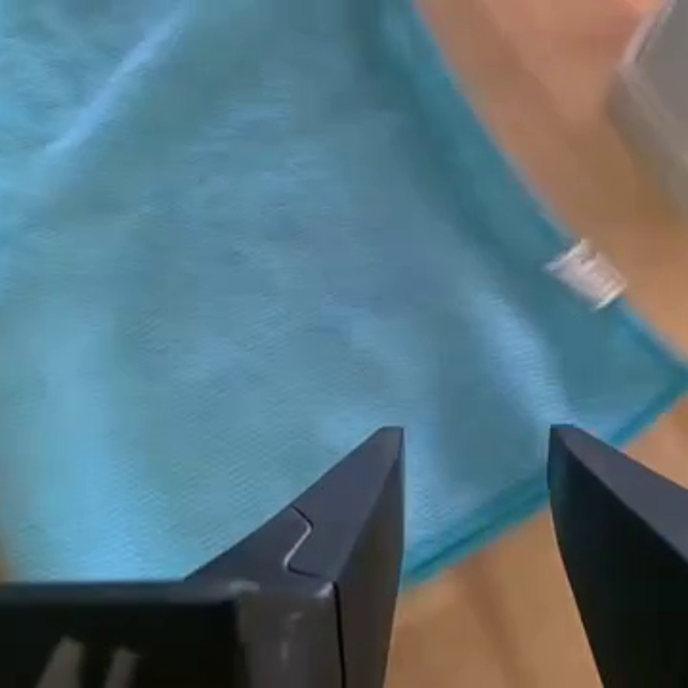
Compared with panning right, does panning the camera left carry more or less chance of the white care tag located at (x=580, y=266) blocking the middle of the view? Answer in JSON. -> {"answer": "less"}
Rotate the picture 90 degrees anticlockwise: which edge, bottom or top, is the white care tag located at (x=580, y=266) now closer to? Answer in JSON. -> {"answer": "top"}
